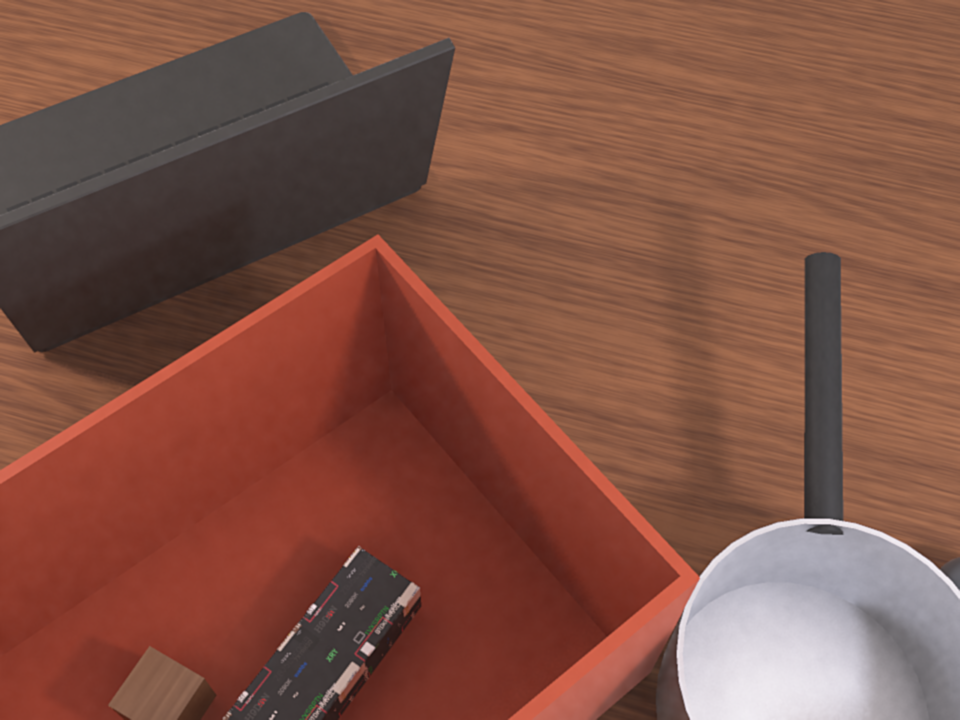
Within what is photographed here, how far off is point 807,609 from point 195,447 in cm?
38.7

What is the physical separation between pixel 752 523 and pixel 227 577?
33.8cm

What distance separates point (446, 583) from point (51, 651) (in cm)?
24.3

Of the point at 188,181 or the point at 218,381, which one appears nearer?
the point at 218,381

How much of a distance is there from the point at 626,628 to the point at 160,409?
272mm

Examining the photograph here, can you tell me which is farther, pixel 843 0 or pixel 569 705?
pixel 843 0

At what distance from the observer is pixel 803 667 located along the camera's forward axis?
69.8cm

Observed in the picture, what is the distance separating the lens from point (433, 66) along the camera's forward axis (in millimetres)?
705

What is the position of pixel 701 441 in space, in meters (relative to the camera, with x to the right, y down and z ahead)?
(0.150, 0.055, 0.778)

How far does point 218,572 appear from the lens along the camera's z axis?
724 millimetres

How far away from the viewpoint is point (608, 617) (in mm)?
682

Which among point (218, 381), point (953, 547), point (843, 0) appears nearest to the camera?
point (218, 381)

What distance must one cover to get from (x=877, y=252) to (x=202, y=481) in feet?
1.690

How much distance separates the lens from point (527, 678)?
0.693 m

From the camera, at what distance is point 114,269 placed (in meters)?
0.740

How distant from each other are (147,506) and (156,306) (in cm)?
19.3

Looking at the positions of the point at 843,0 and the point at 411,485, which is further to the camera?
the point at 843,0

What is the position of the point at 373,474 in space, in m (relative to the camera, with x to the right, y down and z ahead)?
(-0.070, 0.076, 0.759)

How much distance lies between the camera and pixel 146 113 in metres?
0.902

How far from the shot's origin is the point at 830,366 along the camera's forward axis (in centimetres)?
67.9

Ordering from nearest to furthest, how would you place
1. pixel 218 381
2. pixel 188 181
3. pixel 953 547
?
pixel 218 381 < pixel 188 181 < pixel 953 547

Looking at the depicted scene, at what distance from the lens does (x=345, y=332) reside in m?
0.693

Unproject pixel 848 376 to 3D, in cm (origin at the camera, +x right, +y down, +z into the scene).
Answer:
(25.8, 1.2, 80.5)
